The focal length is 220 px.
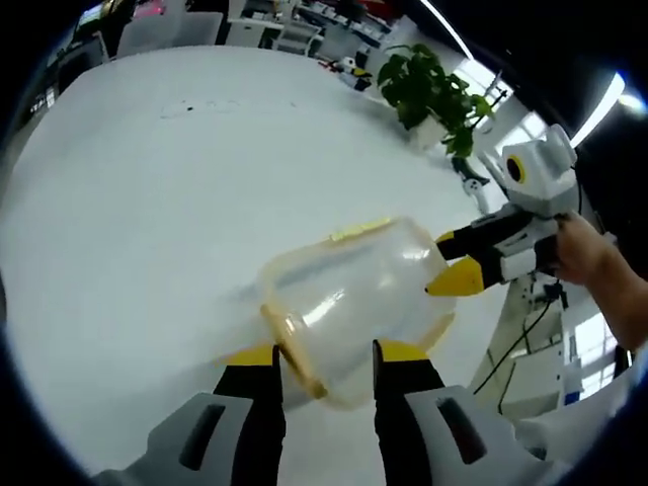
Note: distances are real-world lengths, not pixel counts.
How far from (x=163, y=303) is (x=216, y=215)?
10.2 cm

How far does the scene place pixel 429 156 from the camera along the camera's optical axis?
1.927 feet

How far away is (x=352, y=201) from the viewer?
0.973 ft

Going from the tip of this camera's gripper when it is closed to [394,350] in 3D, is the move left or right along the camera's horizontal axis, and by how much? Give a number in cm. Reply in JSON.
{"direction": "right", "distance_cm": 3.5}

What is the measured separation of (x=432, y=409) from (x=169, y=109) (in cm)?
44.5

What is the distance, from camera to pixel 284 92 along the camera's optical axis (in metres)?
0.39

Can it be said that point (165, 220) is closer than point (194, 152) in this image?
Yes

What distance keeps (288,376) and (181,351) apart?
3.58 inches

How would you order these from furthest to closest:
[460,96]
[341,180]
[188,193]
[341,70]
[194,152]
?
1. [341,70]
2. [460,96]
3. [341,180]
4. [194,152]
5. [188,193]

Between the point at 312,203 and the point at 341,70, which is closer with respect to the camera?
the point at 312,203

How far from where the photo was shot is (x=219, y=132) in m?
0.25

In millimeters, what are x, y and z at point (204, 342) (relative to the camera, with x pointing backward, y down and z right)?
(-138, 79, -100)

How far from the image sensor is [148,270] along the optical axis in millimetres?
139

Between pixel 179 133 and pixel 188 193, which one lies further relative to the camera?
pixel 179 133

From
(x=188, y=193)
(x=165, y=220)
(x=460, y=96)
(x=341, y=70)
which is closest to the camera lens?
(x=165, y=220)

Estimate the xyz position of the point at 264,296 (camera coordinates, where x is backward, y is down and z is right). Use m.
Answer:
(-0.181, 0.046, -0.057)

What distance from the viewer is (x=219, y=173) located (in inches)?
8.66

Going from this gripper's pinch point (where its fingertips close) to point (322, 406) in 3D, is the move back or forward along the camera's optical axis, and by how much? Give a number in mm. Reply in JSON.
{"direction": "forward", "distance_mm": 27}

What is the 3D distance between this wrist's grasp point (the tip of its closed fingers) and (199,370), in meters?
0.11

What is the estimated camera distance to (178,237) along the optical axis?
16.7 cm

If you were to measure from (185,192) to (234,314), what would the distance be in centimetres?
13.9

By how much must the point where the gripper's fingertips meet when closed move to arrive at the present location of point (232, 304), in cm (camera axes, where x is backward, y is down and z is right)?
(-4.1, 0.1, -8.0)

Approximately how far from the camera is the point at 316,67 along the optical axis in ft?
2.09

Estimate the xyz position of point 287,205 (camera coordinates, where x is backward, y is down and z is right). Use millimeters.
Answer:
(-242, -45, -49)

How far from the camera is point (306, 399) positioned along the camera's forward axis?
0.15 m

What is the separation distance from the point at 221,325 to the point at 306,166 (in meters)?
0.23

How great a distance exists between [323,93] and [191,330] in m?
0.60
